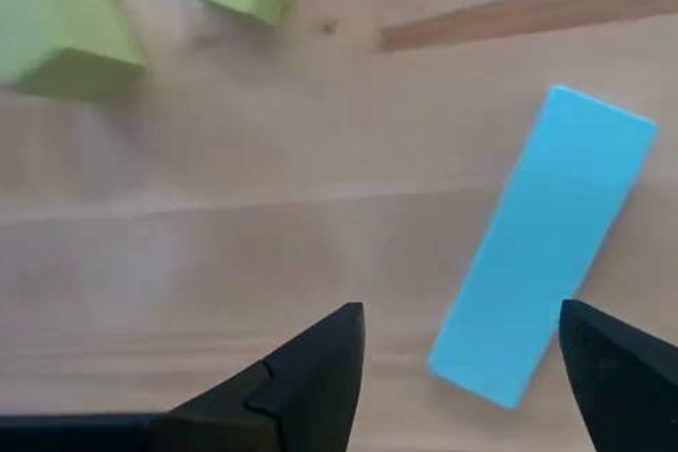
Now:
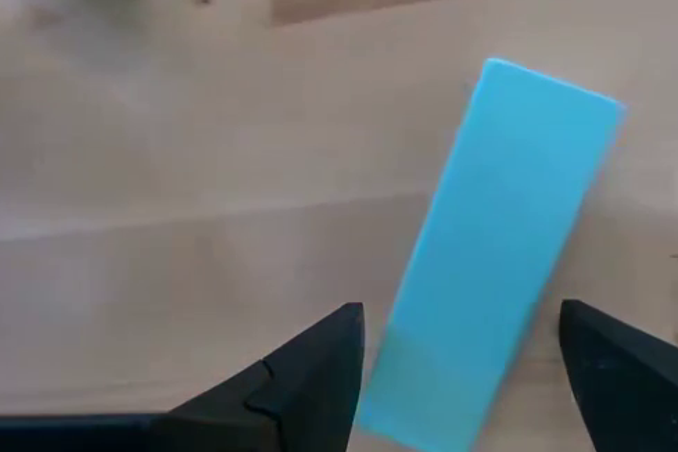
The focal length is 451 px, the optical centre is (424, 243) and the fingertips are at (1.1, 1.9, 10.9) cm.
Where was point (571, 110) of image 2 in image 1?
[618, 127]
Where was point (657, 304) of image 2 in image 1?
out of view
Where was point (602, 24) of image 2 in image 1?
[646, 58]
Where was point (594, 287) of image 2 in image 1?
[630, 272]
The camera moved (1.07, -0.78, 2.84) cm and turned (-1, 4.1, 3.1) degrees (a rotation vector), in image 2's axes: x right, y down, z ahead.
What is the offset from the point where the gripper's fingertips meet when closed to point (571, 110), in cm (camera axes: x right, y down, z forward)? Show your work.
Same point in image 1: (618, 127)
Lens distortion: small
Without the rotation = (618, 127) rotated by (1, -4.1, -3.1) degrees = (575, 113)
Shift in x = 575 - 571 = 4 px, too small to triangulate
Estimated depth ≈ 9.0 cm
Right of the camera = (x - centre x) · depth / focal length = (571 - 424) · 9.0 / 451 = 2.9 cm
Down from the camera = (y - centre y) · depth / focal length = (110 - 243) · 9.0 / 451 = -2.7 cm
Offset = (right, down, depth) - fingertips = (2.9, -2.7, 9.0) - (1.1, 1.9, 10.9) = (1.8, -4.6, -1.9) cm
Between the fingers? no
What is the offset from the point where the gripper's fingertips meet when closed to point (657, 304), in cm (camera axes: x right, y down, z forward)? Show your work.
Same point in image 1: out of view, so can't triangulate
Estimated depth ≈ 11.1 cm
Right of the camera = (x - centre x) · depth / focal length = (657 - 424) · 11.1 / 451 = 5.7 cm
Down from the camera = (y - centre y) · depth / focal length = (304 - 243) · 11.1 / 451 = 1.5 cm
Offset = (right, down, depth) - fingertips = (5.7, 1.5, 11.1) - (1.1, 1.9, 10.9) = (4.6, -0.4, 0.2) cm
Between the fingers? maybe
